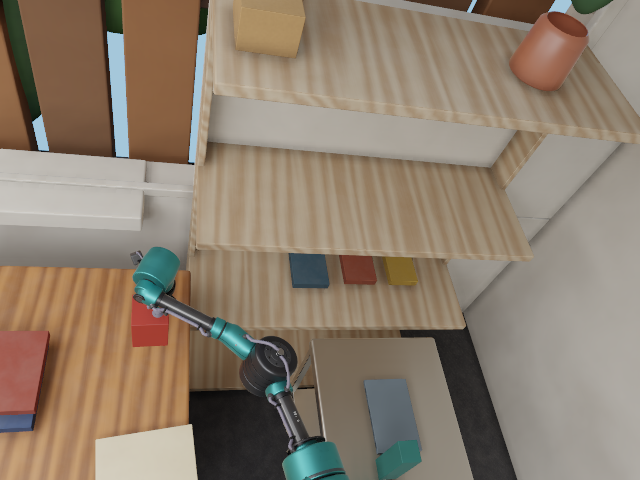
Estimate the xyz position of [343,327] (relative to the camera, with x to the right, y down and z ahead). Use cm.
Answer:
(8.1, 30.2, 180.6)

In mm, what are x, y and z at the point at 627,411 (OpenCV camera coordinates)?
(1009, 562, 1718)

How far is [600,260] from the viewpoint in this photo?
1.852 m

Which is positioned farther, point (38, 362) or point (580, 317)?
point (580, 317)

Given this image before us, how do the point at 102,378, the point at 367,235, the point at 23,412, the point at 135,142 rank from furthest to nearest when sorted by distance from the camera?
the point at 135,142, the point at 367,235, the point at 102,378, the point at 23,412

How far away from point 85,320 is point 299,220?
0.632 m

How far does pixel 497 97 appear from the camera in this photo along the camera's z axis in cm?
114.2

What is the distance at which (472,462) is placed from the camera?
2.235m

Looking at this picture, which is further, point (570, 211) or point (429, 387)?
point (570, 211)

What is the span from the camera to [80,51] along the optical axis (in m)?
1.544

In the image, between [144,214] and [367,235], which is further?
[144,214]

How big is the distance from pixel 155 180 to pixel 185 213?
14.7cm

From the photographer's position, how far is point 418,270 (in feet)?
6.673

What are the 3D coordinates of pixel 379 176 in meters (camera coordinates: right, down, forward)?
(0.185, -0.197, 1.628)

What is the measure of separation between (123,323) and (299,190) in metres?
0.607

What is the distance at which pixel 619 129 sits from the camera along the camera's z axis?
1.189m

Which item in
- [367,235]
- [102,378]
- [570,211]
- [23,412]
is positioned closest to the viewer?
[23,412]

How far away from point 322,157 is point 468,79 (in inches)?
22.37

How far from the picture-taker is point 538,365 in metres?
2.137

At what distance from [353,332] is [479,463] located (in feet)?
2.517

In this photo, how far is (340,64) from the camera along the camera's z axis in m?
1.067

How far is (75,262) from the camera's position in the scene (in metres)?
1.921

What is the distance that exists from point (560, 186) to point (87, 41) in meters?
1.660
